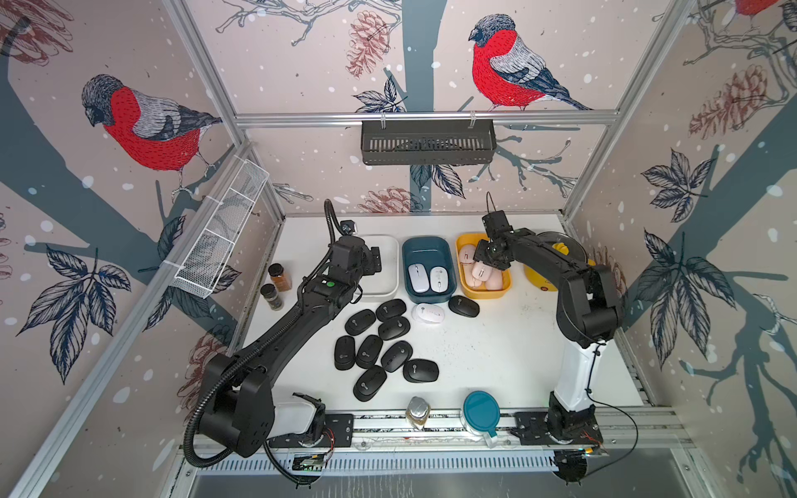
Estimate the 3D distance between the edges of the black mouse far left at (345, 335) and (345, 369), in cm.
9.5
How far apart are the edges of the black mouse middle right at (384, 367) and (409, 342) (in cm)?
9.6
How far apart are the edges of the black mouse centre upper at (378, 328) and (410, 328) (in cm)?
9.5
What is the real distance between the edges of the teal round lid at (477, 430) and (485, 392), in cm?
8.1
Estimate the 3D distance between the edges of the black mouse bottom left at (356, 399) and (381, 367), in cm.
9.8
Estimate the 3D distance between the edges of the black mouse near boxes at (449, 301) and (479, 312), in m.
0.100
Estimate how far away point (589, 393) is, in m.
0.612
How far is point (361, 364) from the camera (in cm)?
84.2
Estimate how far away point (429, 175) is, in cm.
114.7
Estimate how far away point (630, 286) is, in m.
0.908
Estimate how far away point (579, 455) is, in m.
0.712
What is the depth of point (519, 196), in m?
1.228
